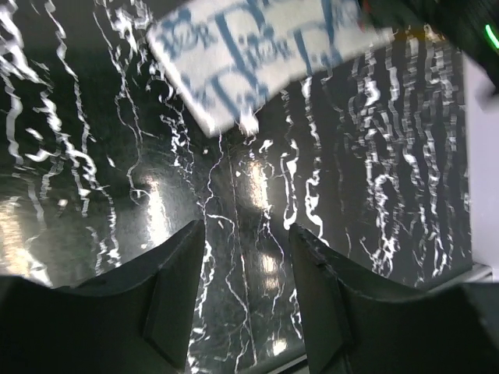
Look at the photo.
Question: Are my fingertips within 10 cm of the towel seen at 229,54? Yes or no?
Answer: No.

